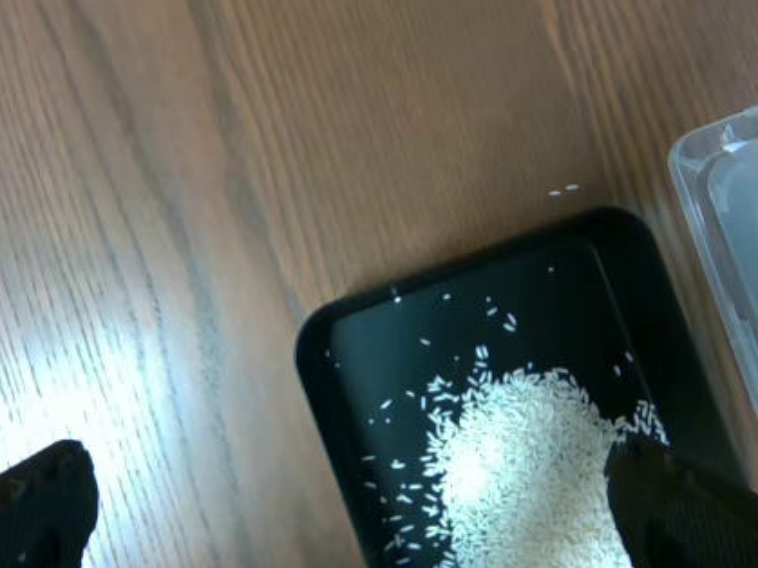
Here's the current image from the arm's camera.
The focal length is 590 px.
[request] Please say if the black tray near (579, 279) is on the left or right of the tool.
[reply] Right.
[request] How far should the end effector advance along its axis to be level with the black tray near (579, 279)? Measure in m.
[reply] 0.22 m.
